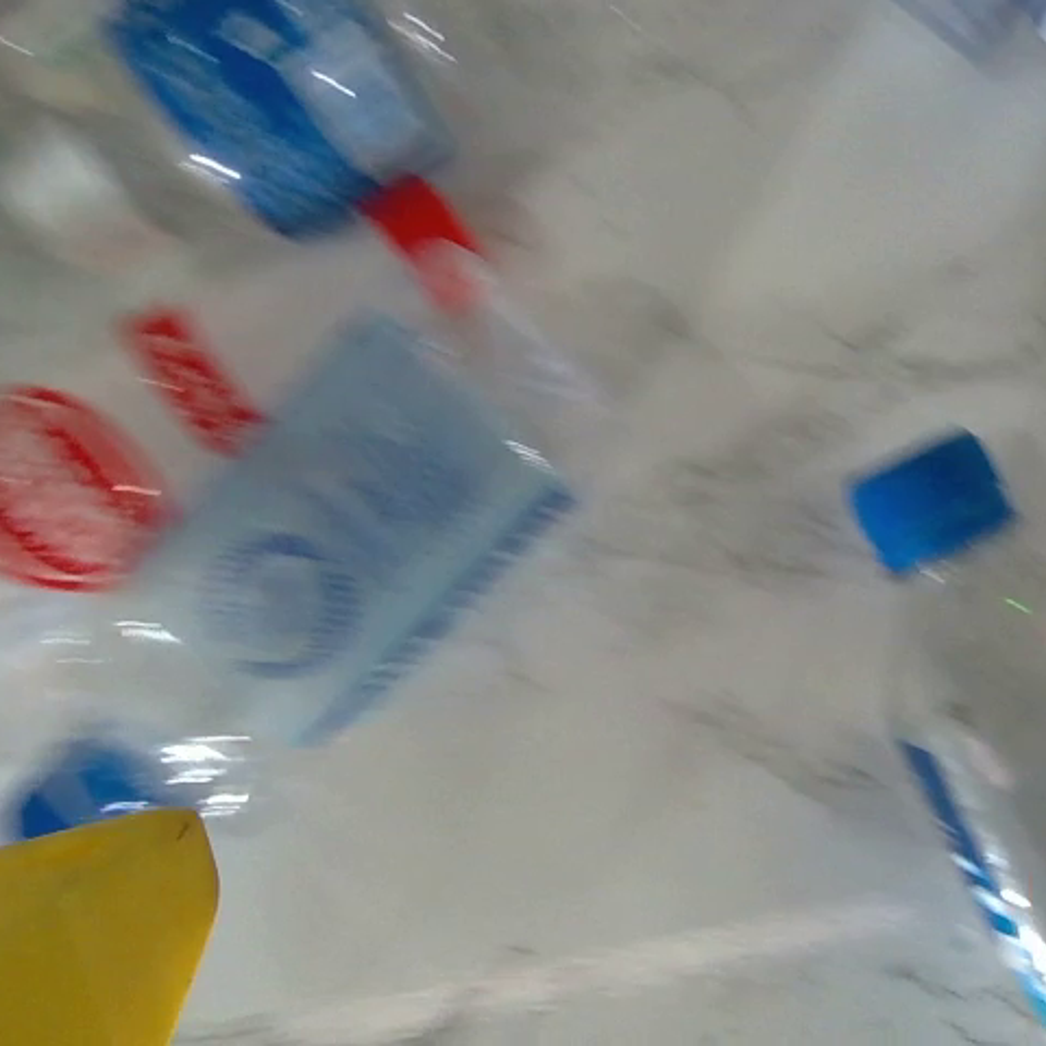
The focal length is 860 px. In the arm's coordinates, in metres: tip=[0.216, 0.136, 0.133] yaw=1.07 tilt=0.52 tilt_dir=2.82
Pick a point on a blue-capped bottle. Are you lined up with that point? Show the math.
Blue-capped bottle: pixel (933, 495)
Going straight down, the gripper lands at: (687, 715)
Offset right in the image: about 0.051 m
Offset up in the image: about 0.050 m
Image right, in the arm's axes = (cos(yaw), sin(yaw)) = (cos(1.07), sin(1.07)) = (0.480, 0.877)
Image up, in the arm's axes = (-sin(yaw), cos(yaw)) = (-0.877, 0.480)
Move = offset right * image right + offset up * image up = 0.051 * (0.480, 0.877) + 0.050 * (-0.877, 0.480) = (-0.019, 0.069) m
Target = tip + move = (0.216, 0.136) + (-0.019, 0.069) = (0.197, 0.205) m
Length of the move = sqrt((-0.019)^2 + 0.069^2) = 0.072 m
Lined up (within 0.02 m)? 0.072 >= 0.02, so no
